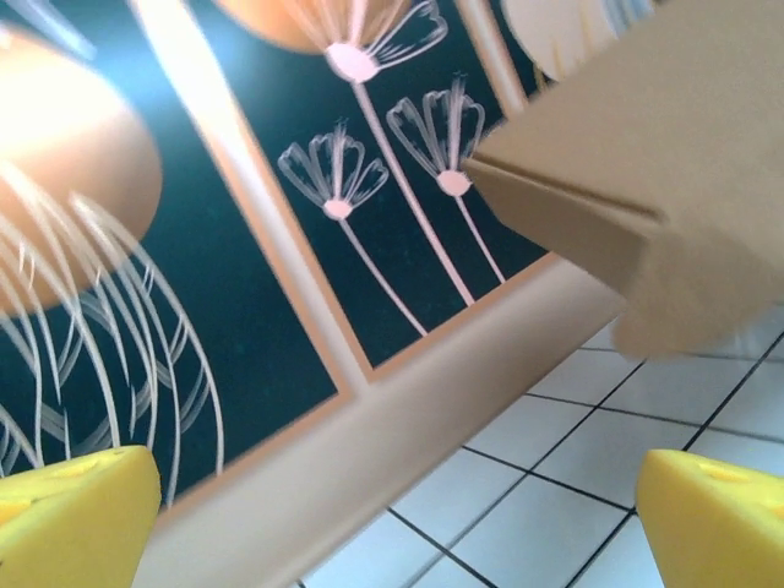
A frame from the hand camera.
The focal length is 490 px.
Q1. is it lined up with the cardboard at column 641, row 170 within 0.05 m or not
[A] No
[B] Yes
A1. [A]

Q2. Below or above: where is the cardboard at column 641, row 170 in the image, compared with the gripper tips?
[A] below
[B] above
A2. [B]

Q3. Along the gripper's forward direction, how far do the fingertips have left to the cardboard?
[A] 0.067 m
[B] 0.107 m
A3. [B]

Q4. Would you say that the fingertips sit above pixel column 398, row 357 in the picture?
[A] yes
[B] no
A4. [B]

